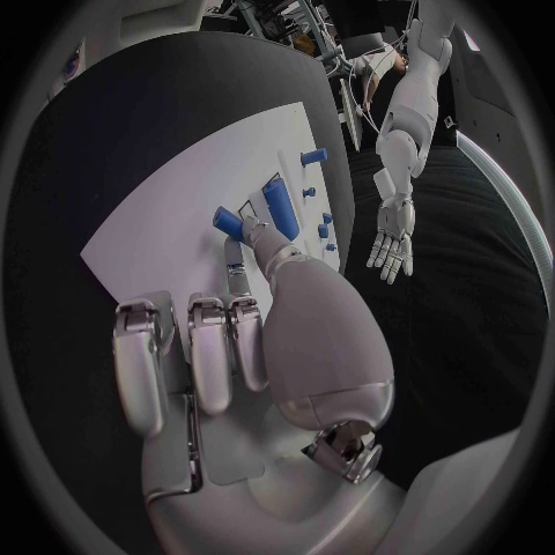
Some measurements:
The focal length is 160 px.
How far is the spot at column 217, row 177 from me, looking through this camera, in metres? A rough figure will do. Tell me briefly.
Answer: The depth of the spot at column 217, row 177 is 0.14 m.
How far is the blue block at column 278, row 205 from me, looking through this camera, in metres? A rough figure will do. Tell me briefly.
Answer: The depth of the blue block at column 278, row 205 is 0.17 m.
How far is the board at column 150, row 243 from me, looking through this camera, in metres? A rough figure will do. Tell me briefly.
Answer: The depth of the board at column 150, row 243 is 0.10 m.
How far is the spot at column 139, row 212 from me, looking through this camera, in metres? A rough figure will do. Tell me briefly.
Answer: The depth of the spot at column 139, row 212 is 0.09 m.
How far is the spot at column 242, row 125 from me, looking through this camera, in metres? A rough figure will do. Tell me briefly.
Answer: The depth of the spot at column 242, row 125 is 0.15 m.
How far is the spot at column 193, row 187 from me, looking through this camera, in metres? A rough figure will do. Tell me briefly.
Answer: The depth of the spot at column 193, row 187 is 0.12 m.
